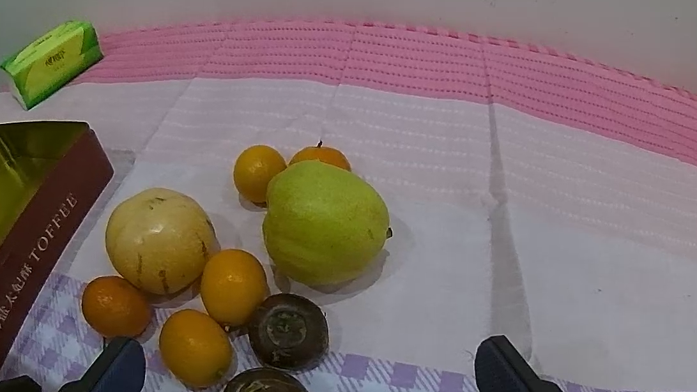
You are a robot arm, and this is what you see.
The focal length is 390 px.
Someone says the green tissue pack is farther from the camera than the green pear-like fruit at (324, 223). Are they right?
yes
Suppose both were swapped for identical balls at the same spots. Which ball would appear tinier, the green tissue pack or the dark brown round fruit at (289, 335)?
the green tissue pack
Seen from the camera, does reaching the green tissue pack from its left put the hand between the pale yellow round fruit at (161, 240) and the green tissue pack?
no
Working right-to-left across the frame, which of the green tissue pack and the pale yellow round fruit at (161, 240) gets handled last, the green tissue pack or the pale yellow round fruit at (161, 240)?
the green tissue pack
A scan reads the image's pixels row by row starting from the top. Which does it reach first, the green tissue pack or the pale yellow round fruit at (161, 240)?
the green tissue pack
